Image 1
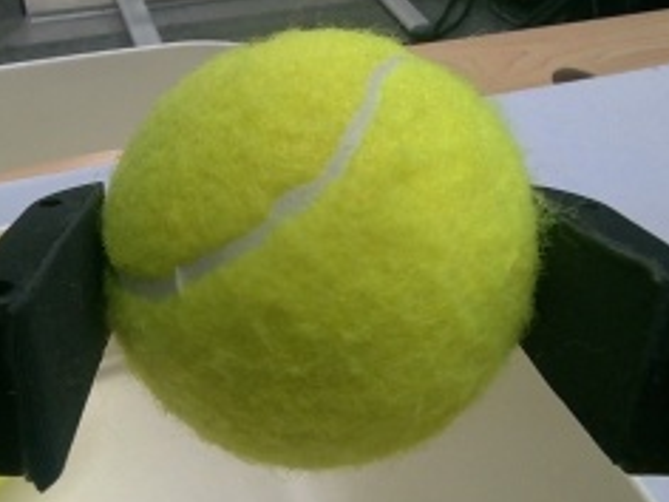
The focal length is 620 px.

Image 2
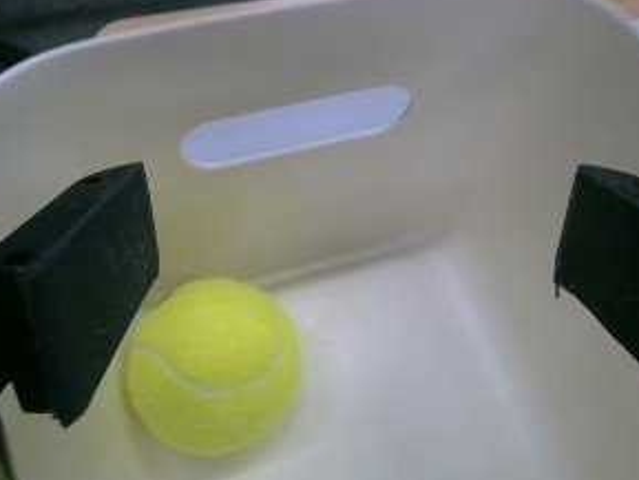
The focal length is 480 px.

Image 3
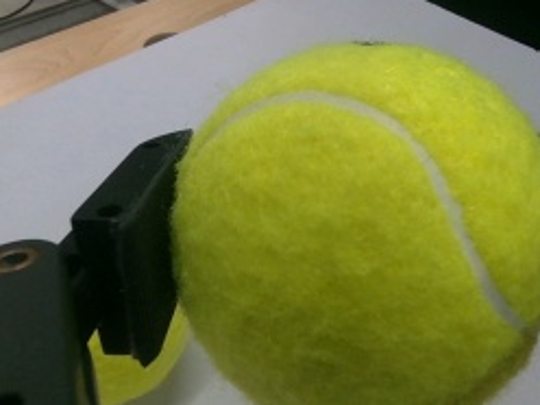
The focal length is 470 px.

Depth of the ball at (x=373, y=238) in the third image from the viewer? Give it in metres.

0.049 m

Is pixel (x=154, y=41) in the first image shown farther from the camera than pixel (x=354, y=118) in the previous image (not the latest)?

Yes

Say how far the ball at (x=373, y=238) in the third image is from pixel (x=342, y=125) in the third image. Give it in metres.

0.013 m

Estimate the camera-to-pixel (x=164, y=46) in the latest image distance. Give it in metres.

0.416 m

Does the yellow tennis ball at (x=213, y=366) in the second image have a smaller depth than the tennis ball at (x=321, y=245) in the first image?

No

